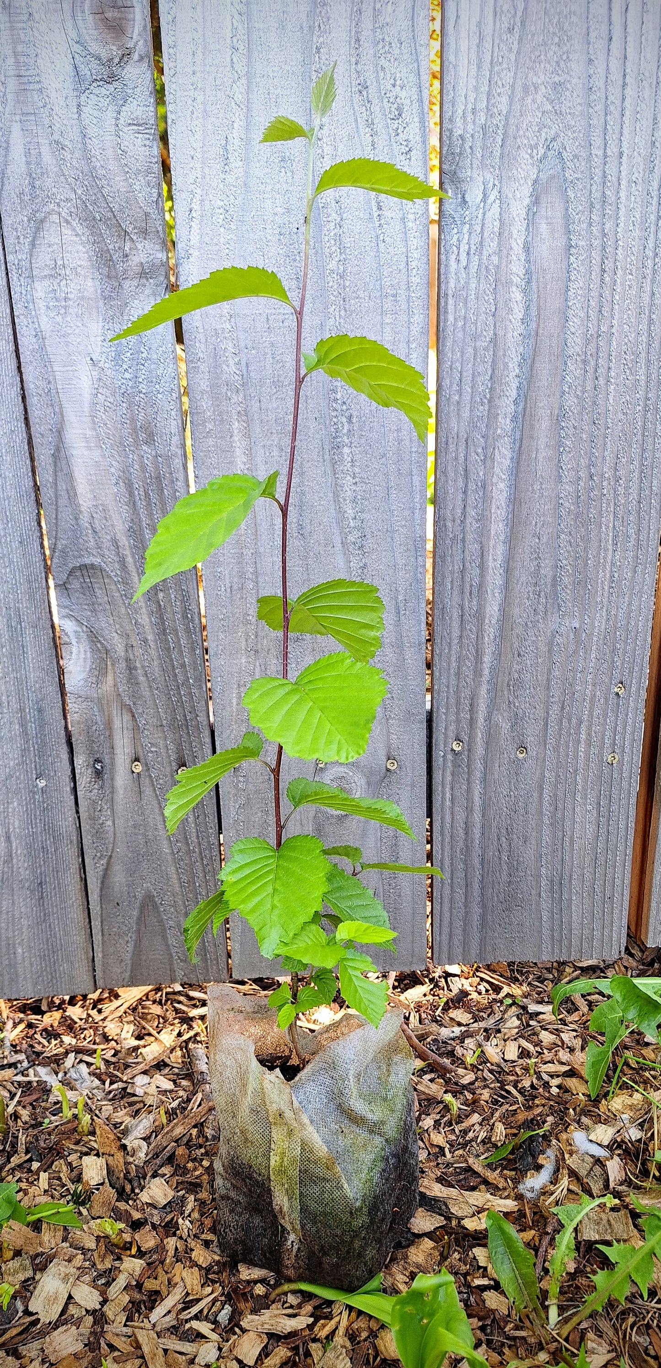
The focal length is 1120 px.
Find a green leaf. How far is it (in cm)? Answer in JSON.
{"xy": [210, 294], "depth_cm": 54.4}
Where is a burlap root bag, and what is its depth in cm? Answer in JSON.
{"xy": [311, 1142], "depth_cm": 65.5}
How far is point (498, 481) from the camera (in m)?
0.77
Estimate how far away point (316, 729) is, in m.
0.54
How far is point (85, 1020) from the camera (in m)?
0.91
